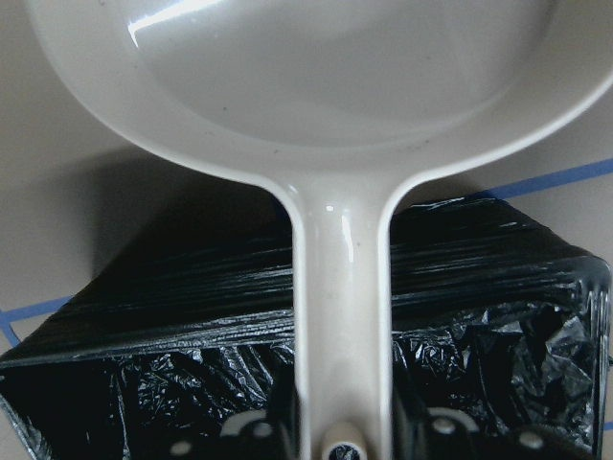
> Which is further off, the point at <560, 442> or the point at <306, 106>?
The point at <306, 106>.
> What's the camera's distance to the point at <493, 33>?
Roughly 184 mm.
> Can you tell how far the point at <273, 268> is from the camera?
Roughly 254 mm.
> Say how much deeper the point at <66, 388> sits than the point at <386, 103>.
Roughly 71 mm.
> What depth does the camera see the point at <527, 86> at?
Roughly 172 mm.
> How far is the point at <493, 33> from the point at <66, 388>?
Roughly 293 mm.
